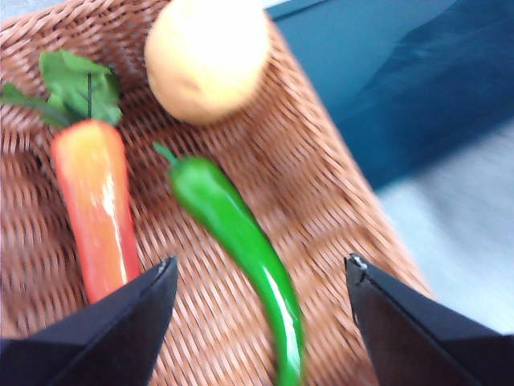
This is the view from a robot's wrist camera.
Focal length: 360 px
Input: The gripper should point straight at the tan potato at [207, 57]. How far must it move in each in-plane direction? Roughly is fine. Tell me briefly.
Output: Adjust 3 cm to the left and 7 cm up.
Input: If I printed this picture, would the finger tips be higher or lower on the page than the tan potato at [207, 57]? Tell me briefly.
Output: In the picture, the finger tips appear lower than the tan potato at [207, 57].
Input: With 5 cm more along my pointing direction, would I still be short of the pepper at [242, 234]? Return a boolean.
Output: true
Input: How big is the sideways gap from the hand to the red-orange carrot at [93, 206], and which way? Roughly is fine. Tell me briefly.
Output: It comes to 9 cm to the left.
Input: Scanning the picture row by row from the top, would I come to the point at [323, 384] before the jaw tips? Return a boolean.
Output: False.
